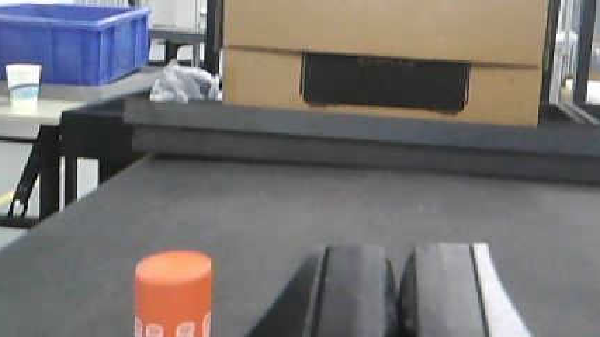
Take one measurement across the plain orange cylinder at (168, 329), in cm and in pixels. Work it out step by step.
Real size: about 4.3 cm
Edge pixels: (135, 329), (210, 329)
Size in pixels = 210 - 135 = 75 px
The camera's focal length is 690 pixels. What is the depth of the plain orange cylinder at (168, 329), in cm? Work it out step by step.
Distance from the camera = focal length * real size / size in pixels = 690 * 4.3 / 75 = 39.6 cm
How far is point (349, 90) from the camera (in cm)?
98.9
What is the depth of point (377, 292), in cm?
9.5
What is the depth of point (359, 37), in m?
0.970
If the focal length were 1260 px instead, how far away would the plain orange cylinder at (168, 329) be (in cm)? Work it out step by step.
Distance from the camera = focal length * real size / size in pixels = 1260 * 4.3 / 75 = 72.2 cm
